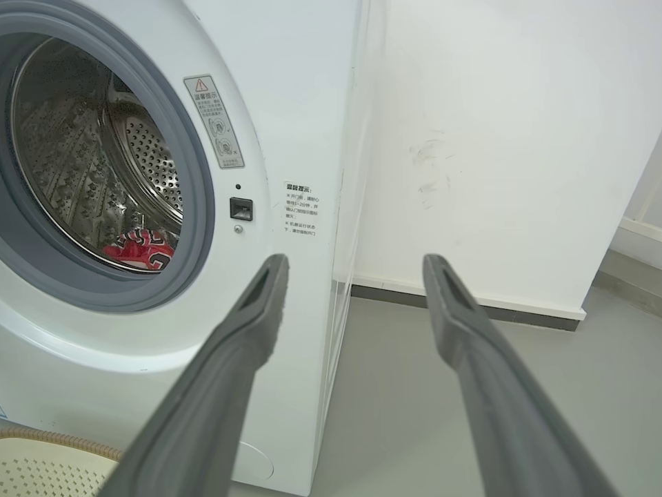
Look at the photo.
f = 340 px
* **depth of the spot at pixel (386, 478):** 59.5 centimetres
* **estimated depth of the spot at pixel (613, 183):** 80.2 centimetres
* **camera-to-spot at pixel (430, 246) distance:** 96.4 centimetres
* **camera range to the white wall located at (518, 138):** 80.6 centimetres
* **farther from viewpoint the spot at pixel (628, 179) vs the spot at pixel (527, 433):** The spot at pixel (628, 179)
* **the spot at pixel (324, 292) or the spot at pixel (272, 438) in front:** The spot at pixel (324, 292)
